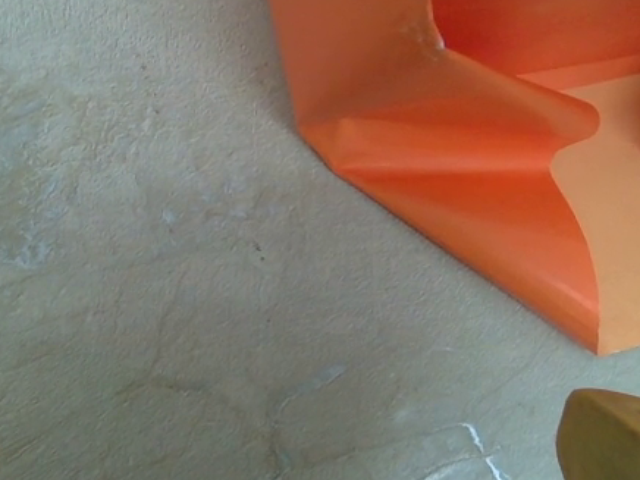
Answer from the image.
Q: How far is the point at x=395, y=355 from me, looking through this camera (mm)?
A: The camera is 136 mm from the point at x=395, y=355.
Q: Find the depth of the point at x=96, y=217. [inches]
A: It's 5 in away.
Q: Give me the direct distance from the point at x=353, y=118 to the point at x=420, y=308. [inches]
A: It comes to 2 in.
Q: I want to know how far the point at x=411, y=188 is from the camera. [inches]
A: Roughly 5 in from the viewpoint.
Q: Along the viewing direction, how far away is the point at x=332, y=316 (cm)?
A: Roughly 13 cm.
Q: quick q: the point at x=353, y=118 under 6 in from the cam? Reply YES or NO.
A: YES
